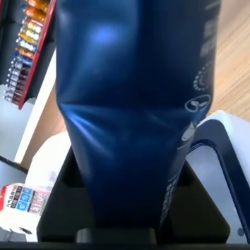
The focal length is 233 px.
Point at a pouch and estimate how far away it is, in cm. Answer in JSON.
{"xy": [132, 105], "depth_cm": 4.9}
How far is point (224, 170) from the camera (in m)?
0.129
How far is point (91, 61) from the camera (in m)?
0.046
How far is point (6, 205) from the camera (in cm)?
32.9
